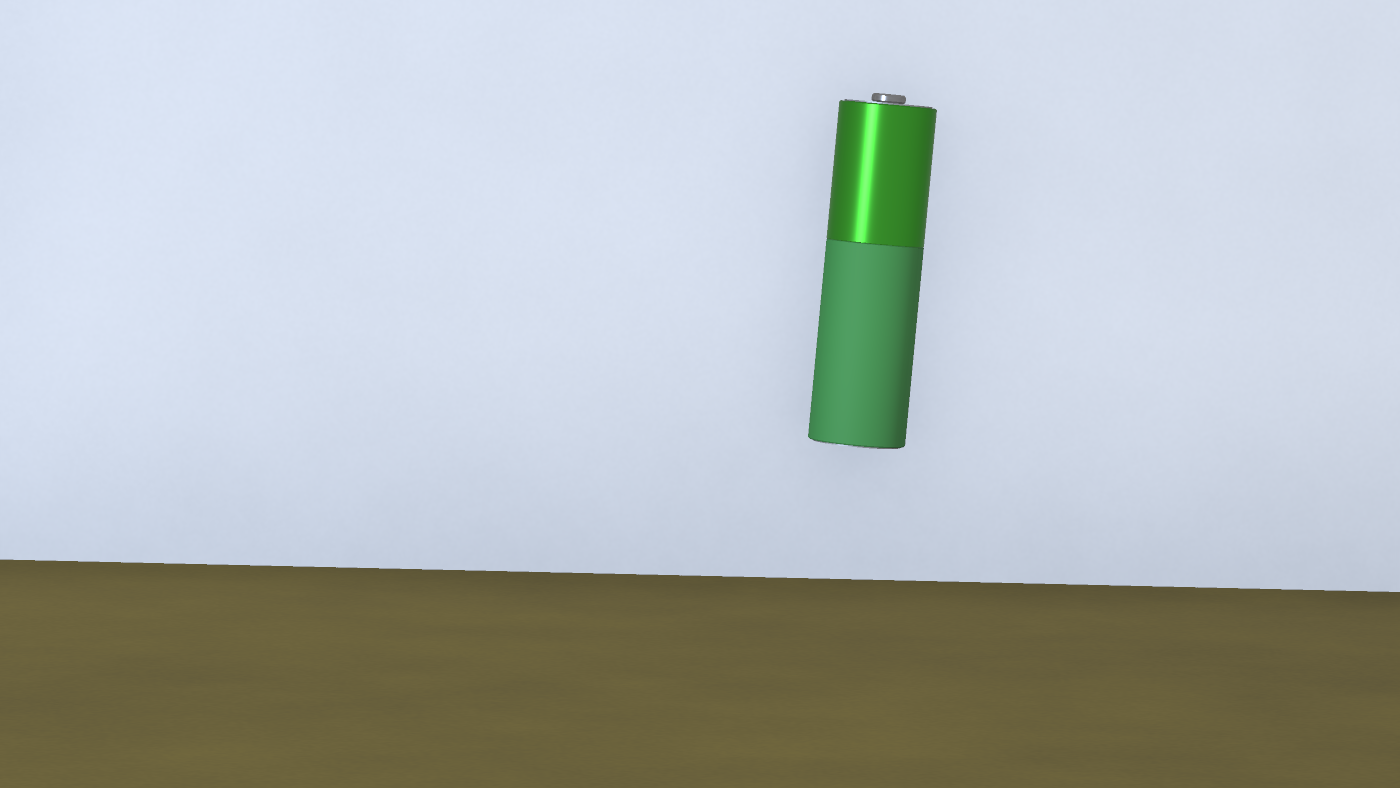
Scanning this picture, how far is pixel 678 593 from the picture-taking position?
58.5 cm

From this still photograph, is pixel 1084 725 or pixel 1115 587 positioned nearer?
pixel 1084 725

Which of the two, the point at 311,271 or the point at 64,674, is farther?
the point at 311,271

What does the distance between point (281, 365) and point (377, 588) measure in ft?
0.140

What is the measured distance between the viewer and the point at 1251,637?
550mm

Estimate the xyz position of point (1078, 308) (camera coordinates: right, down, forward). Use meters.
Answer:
(0.056, -0.013, 0.606)

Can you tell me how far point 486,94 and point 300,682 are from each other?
0.142 meters

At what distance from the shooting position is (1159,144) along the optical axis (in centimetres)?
60.4

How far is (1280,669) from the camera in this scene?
1.702 ft

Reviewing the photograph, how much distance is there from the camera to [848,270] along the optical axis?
23.32 inches

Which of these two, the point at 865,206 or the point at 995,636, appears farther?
the point at 865,206

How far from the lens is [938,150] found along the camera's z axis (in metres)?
0.604

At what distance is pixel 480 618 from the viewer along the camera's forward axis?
1.809 ft

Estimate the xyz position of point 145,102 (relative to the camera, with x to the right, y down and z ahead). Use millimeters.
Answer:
(-82, -43, 604)

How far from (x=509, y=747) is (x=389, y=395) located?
17.2 centimetres

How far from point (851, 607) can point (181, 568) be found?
102mm

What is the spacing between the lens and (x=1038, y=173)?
1.983 feet
